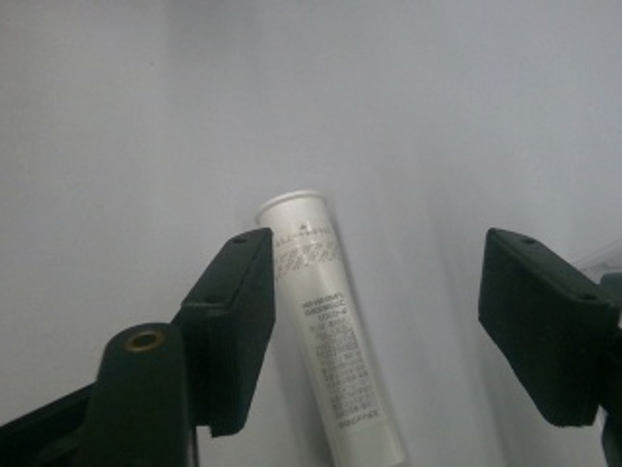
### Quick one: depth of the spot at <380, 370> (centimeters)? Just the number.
14.7

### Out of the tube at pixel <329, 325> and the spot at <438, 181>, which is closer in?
tube at pixel <329, 325>

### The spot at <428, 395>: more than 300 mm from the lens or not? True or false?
False

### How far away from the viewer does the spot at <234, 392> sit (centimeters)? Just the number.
7.1

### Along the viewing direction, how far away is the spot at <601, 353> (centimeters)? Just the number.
6.7

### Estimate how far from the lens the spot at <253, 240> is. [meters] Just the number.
0.093

